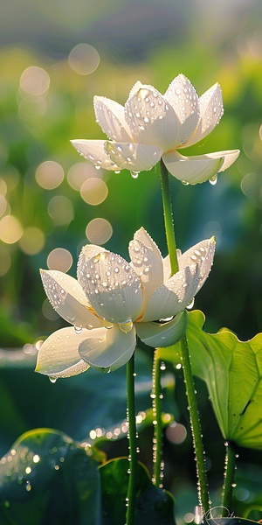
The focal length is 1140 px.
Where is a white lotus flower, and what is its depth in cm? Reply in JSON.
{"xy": [120, 304], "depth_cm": 108.0}
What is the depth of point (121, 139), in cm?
114.9
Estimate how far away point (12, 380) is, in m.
1.554
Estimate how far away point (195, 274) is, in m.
1.088
